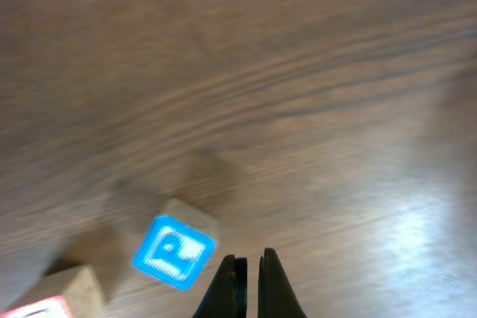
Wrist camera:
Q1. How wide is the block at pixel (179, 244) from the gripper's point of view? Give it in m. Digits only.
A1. 0.031

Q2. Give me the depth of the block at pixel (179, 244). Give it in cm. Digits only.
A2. 13.9

